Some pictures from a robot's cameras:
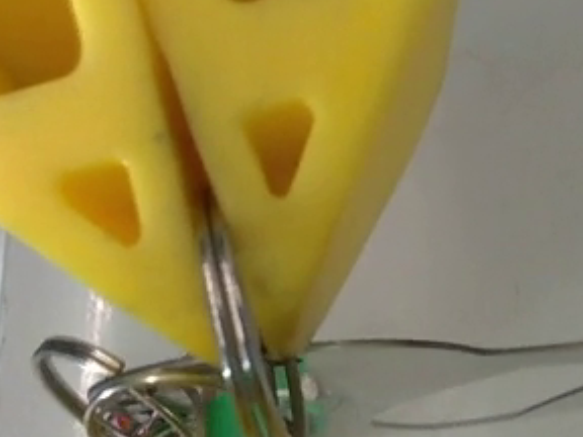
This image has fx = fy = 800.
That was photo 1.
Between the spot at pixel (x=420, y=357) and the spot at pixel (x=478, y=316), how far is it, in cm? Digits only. 2.2
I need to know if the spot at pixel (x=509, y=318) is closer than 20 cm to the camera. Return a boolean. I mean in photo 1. False
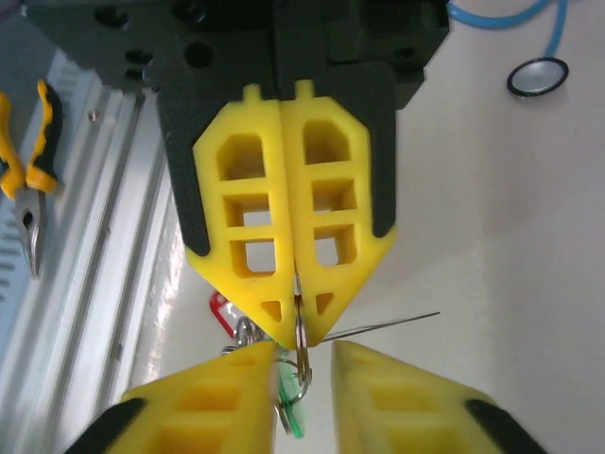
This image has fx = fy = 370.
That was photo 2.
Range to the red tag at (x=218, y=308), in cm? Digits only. 26.9
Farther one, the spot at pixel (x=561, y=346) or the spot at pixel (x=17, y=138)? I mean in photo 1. spot at pixel (x=561, y=346)
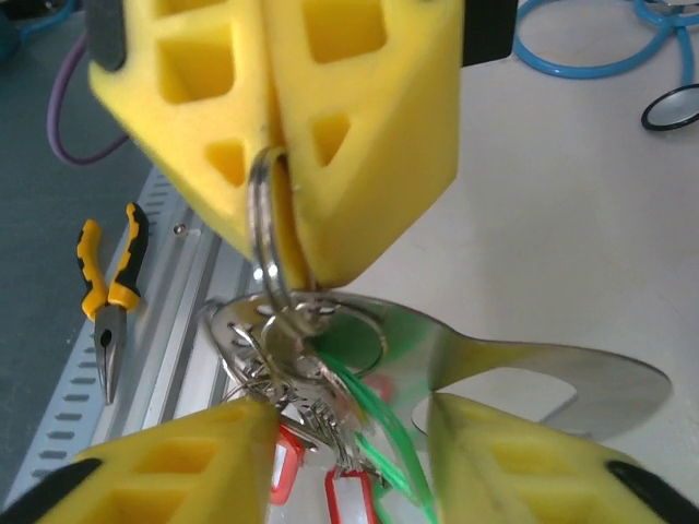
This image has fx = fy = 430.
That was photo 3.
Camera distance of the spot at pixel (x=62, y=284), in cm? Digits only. 32.5
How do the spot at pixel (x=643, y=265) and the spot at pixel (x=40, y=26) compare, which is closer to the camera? spot at pixel (x=643, y=265)
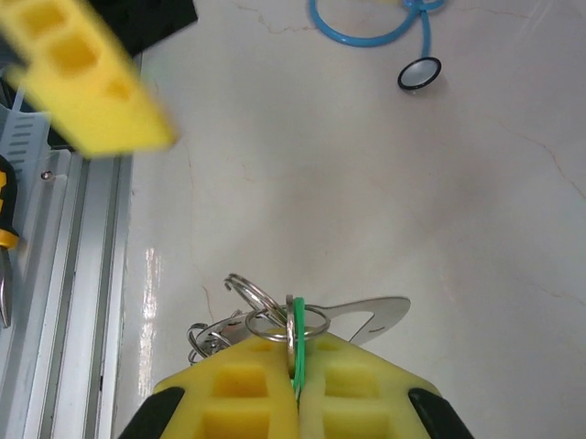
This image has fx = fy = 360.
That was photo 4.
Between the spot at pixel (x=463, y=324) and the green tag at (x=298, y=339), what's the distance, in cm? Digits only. 25.1
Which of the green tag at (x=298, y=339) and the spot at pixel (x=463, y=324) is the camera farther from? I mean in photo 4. spot at pixel (x=463, y=324)
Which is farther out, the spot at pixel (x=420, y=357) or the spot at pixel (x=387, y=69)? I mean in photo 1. spot at pixel (x=420, y=357)
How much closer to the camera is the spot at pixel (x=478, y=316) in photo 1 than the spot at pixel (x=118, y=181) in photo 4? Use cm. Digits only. 8.8
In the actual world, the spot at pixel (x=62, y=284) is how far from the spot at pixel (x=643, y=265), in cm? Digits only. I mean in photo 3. 40.4
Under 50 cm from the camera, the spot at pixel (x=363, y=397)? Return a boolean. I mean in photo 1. True
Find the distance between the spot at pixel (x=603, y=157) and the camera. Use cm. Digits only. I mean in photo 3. 31.3
